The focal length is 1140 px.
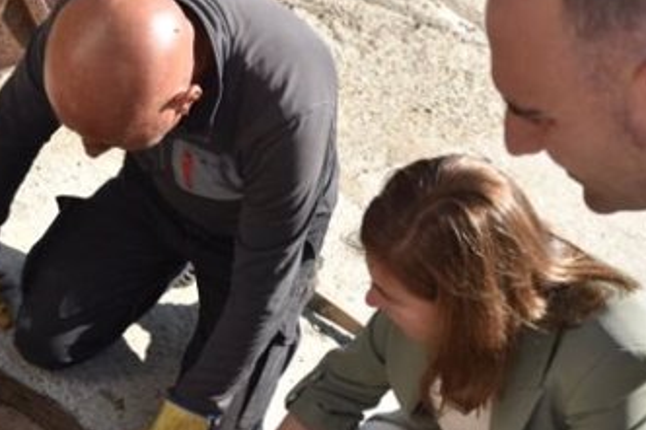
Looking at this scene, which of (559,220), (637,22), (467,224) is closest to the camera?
(637,22)

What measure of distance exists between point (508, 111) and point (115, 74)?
0.85m

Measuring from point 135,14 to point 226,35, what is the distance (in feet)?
0.79

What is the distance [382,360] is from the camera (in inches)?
91.7

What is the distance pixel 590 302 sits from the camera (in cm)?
196

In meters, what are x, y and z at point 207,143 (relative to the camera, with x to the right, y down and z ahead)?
(-0.25, -0.15, 2.48)

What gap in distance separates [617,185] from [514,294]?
44 centimetres

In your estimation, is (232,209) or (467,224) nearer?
(467,224)

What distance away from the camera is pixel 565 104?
4.85ft

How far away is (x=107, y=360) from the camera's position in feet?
9.66

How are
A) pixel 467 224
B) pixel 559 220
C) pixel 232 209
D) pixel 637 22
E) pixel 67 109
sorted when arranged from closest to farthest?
pixel 637 22 < pixel 467 224 < pixel 67 109 < pixel 232 209 < pixel 559 220

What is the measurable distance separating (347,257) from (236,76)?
1.37 m

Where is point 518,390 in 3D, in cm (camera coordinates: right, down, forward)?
(35, 32, 203)

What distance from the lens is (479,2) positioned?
562 cm

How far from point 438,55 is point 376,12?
33cm

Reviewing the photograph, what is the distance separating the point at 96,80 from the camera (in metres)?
2.14

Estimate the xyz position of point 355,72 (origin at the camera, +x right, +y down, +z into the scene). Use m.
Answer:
(0.13, -0.56, 4.53)

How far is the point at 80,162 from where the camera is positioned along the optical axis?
3475mm

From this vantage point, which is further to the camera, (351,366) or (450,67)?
(450,67)

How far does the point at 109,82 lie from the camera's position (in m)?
2.13

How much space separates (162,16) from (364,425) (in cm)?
99

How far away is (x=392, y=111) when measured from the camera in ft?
14.5
